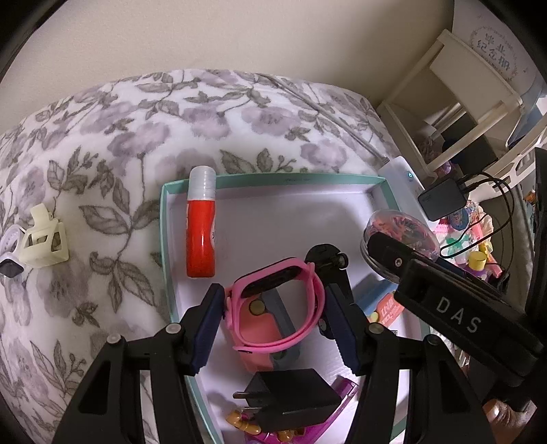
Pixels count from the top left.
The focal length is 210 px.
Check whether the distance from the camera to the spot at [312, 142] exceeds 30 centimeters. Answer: no
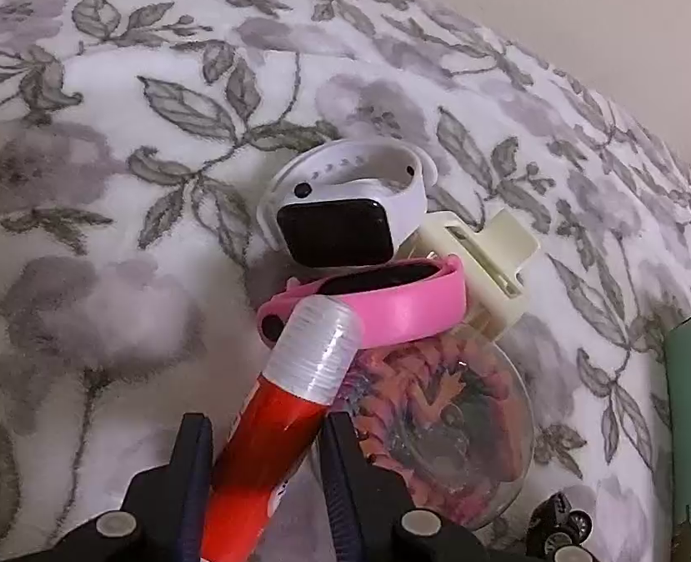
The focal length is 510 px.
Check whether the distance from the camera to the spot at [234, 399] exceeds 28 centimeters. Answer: no
